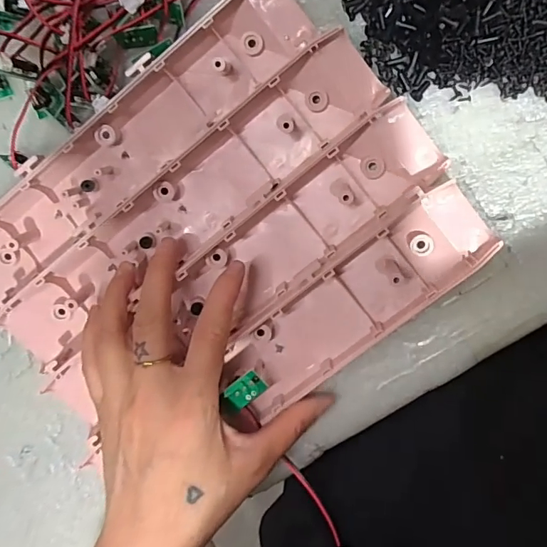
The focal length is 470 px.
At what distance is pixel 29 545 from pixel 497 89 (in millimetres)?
415

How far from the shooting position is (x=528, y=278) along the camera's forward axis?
0.840 feet

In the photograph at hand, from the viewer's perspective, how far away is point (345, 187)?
0.271 meters

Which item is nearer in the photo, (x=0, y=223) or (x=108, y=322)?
(x=108, y=322)

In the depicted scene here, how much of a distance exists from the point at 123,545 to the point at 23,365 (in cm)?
14.5

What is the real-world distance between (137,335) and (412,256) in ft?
0.513

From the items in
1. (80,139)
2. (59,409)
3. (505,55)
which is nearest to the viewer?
(505,55)

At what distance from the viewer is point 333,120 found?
0.265 metres

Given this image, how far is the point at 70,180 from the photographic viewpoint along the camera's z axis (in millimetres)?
308

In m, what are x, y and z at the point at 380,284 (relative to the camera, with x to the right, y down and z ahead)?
(0.063, 0.005, 0.273)

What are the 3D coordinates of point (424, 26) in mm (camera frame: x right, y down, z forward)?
(83, -136, 239)

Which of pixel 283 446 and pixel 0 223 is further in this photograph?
pixel 0 223

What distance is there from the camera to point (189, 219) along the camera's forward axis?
29.3 centimetres

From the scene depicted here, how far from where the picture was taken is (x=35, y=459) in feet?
1.134

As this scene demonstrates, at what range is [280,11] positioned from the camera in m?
0.256

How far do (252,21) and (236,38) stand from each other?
1.5cm

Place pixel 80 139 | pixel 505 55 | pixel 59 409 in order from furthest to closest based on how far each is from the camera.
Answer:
1. pixel 59 409
2. pixel 80 139
3. pixel 505 55

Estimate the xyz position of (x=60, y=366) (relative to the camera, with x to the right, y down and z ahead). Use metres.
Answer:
(-0.128, 0.054, 0.302)

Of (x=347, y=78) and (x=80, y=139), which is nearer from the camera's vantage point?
(x=347, y=78)

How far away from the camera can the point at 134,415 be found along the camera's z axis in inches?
10.00

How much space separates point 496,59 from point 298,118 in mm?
114

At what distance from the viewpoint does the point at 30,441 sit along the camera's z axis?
343 millimetres

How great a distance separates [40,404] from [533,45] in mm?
369
